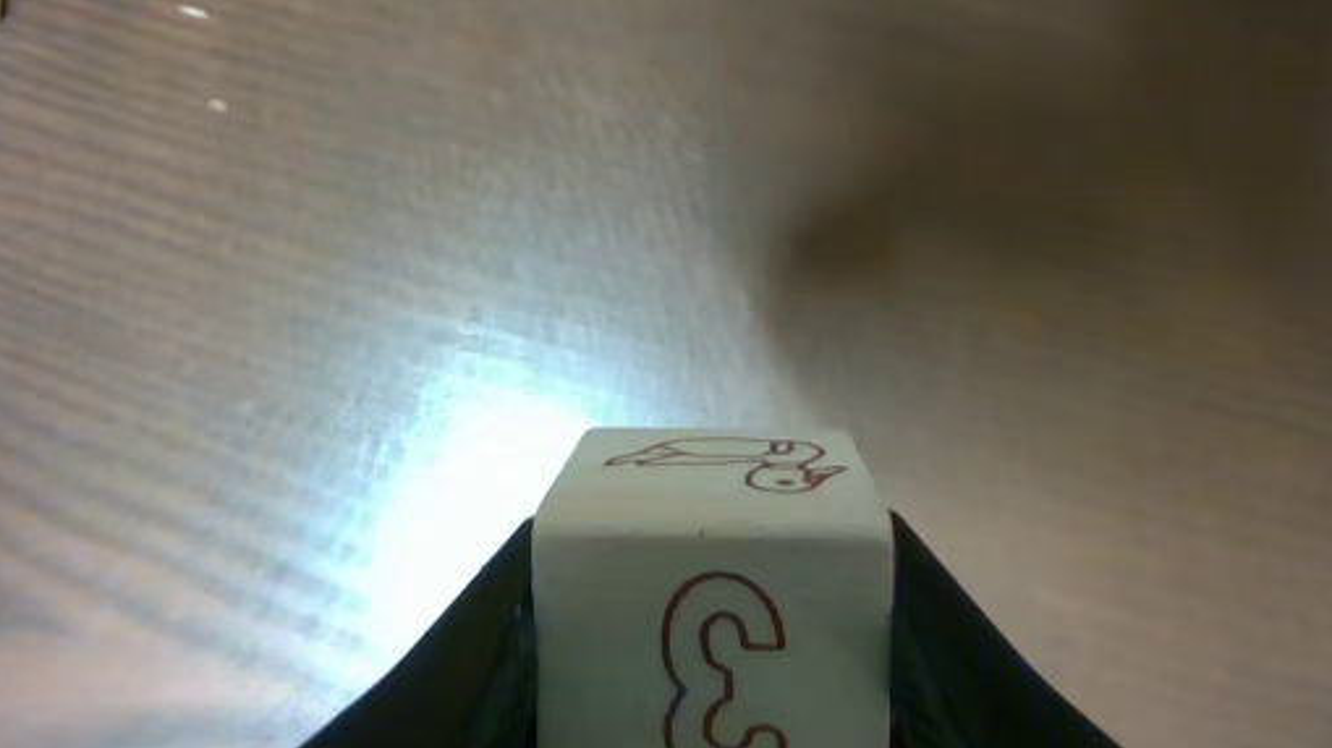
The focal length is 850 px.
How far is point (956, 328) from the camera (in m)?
0.150
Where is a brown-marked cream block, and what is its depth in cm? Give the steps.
Location: (710, 529)
Edge pixels: (535, 589), (891, 589)
Span in the image = 891 − 535 = 356 px
True span ≈ 3.0 cm
Distance = focal length × true span ÷ span in the image = 850 × 3.0 ÷ 356 = 7.2 cm
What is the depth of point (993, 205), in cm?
14.8
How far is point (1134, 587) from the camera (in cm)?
15.1
